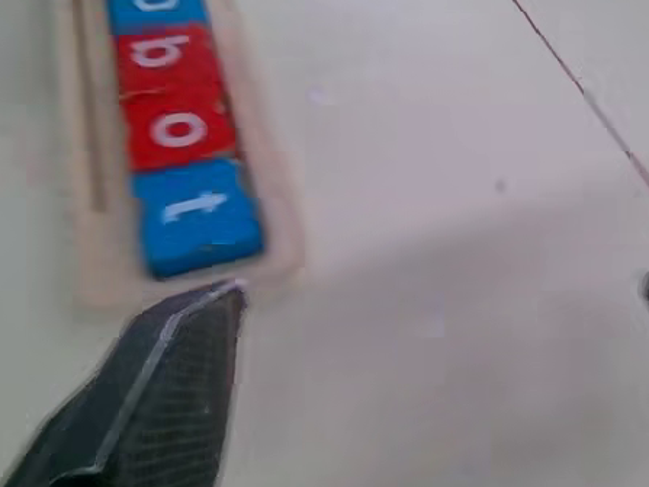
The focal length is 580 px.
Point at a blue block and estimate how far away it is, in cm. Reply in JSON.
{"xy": [199, 223], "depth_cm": 16.4}
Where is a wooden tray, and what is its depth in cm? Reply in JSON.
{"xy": [112, 278], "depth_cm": 16.2}
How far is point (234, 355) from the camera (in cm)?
9.6
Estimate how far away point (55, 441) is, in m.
0.06
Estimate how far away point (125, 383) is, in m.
0.06
